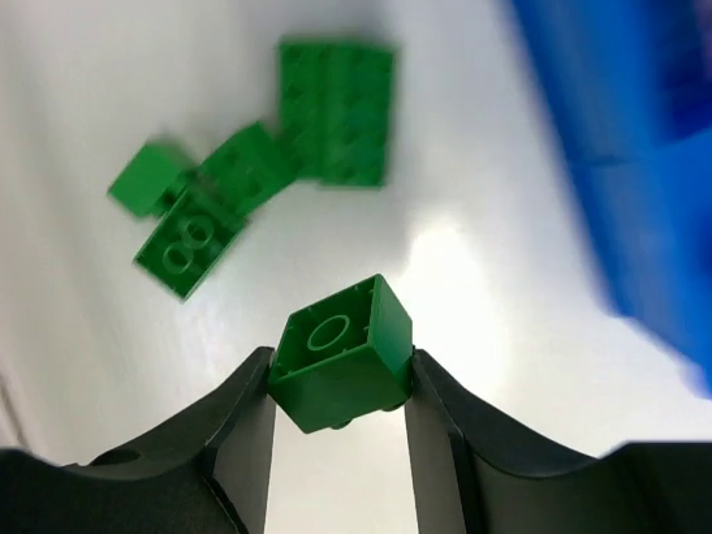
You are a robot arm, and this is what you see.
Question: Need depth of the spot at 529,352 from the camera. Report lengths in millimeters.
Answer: 263 millimeters

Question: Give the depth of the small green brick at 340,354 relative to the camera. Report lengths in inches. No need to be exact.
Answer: 5 inches

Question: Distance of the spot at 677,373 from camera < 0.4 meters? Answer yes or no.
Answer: Yes

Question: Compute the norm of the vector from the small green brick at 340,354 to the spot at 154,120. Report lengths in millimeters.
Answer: 174 millimeters

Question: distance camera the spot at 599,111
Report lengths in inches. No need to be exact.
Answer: 7 inches

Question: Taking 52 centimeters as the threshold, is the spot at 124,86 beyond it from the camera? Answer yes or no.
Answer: No

